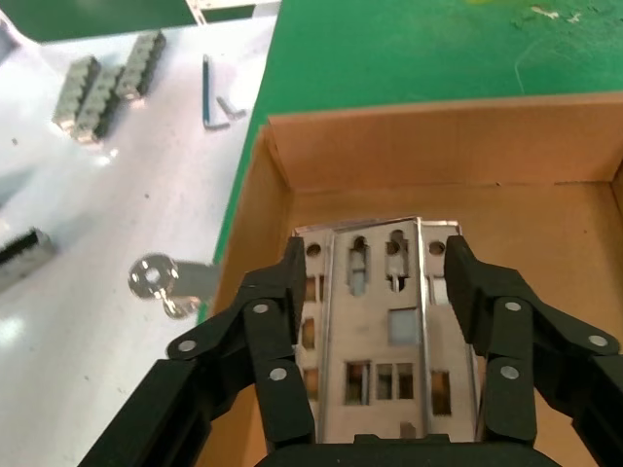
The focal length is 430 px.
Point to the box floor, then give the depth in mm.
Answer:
[527, 229], 208 mm

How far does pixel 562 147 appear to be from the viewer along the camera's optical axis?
19.8 centimetres

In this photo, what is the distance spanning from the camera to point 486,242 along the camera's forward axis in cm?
20.9

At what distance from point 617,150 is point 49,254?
46.1cm

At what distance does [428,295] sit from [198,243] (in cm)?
26.1

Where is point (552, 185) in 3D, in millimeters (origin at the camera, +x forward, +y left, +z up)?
(217, -129, 26)

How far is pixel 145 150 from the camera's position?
476 mm

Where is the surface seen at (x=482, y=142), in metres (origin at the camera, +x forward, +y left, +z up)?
(0.204, -0.085, 0.045)

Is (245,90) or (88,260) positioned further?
(245,90)

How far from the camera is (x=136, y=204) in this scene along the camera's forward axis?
436 mm

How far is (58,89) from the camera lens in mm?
575

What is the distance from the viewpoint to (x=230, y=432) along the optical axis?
0.18 m

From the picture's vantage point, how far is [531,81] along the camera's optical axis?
260 millimetres

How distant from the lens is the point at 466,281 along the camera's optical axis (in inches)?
5.18

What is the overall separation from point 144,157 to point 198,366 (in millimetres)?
415

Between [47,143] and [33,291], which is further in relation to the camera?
[47,143]

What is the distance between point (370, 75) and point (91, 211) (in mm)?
315

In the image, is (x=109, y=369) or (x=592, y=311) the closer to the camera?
(x=592, y=311)
